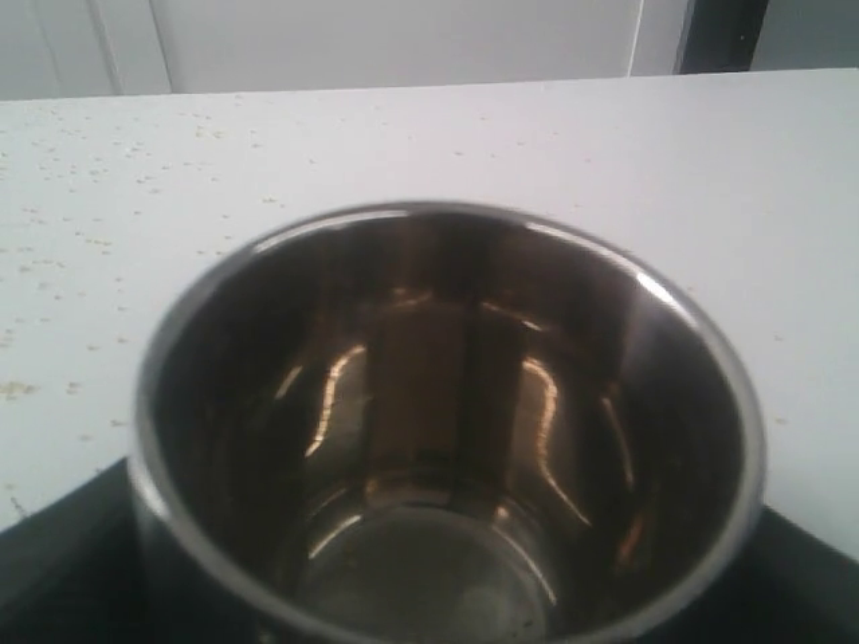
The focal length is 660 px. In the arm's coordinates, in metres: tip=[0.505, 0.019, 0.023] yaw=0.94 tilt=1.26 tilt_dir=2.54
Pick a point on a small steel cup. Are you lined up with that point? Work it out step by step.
Small steel cup: at (442, 444)
Going straight down, the gripper lands at: (435, 562)
Error right in the picture ~ 0.003 m
Error up in the picture ~ -0.008 m (measured parallel to the ground, though from here the point appears above the landing spot)
Picture right, in the arm's axes = (cos(yaw), sin(yaw)) = (cos(0.94), sin(0.94)) = (0.590, 0.808)
Picture up, in the arm's axes = (-sin(yaw), cos(yaw)) = (-0.808, 0.590)
Move = error right * picture right + error up * picture up = 0.003 * (0.590, 0.808) + (-0.008) * (-0.808, 0.590) = (0.008, -0.002) m
New position = tip + move = (0.505, 0.019) + (0.008, -0.002) = (0.513, 0.017) m
Length of the move = sqrt(0.008**2 + (-0.002)**2) = 0.008 m
Lined up (within 0.02 m)? 0.008 < 0.02, so yes
